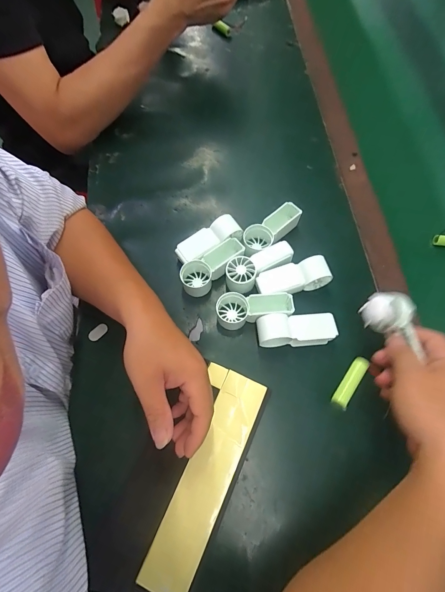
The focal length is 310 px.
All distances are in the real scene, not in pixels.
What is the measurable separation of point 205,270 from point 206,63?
48.8cm

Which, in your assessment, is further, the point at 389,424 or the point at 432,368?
the point at 389,424

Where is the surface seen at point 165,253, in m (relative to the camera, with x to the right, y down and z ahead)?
(-0.083, -0.061, 0.442)

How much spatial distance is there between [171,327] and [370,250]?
1.005 ft

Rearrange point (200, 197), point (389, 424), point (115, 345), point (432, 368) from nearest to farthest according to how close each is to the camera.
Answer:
point (432, 368)
point (389, 424)
point (115, 345)
point (200, 197)

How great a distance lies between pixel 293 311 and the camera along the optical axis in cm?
37.2

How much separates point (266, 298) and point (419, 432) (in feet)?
0.714

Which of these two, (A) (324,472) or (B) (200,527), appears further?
(A) (324,472)

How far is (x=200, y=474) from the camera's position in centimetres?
32.6

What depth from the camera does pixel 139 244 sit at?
44.4cm

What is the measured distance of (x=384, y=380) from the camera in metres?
0.309

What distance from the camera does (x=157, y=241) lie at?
45.2 centimetres

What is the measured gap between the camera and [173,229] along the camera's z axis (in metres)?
0.464

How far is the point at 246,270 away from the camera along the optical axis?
1.292 ft

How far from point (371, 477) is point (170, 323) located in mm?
280

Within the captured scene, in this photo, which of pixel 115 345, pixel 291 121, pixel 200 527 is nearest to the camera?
pixel 200 527

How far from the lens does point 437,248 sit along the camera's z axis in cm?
46.1

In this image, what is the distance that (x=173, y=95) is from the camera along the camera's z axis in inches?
23.13

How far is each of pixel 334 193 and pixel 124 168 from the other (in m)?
0.341

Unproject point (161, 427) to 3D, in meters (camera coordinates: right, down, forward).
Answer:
(-0.055, 0.118, 0.269)

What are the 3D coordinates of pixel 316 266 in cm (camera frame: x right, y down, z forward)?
(11.8, -3.7, 39.3)

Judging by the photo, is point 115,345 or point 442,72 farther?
point 442,72

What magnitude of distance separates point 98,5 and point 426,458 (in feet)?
3.320
